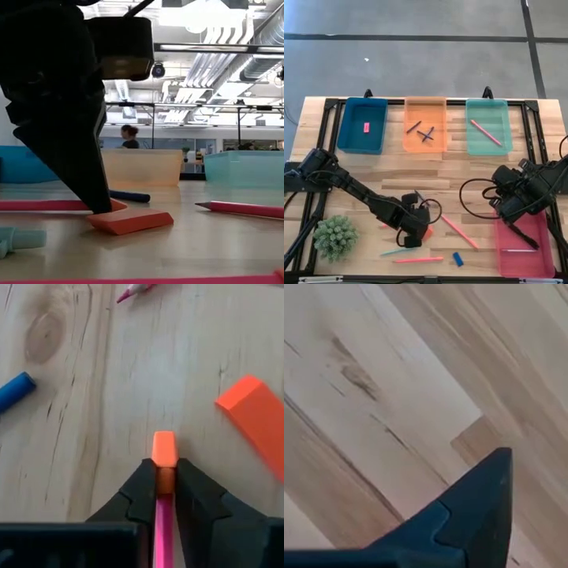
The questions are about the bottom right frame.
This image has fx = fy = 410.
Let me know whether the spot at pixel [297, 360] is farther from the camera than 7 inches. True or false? True.
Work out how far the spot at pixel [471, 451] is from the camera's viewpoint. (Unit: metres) Its depth is about 0.30 metres.
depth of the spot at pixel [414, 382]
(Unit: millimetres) 298 millimetres or so.
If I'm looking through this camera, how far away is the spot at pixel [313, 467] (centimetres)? About 30 centimetres from the camera.
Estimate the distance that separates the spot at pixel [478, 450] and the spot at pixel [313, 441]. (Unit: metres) That's roughly 0.11 metres.
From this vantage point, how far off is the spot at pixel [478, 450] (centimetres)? Somewhere near 30 centimetres.
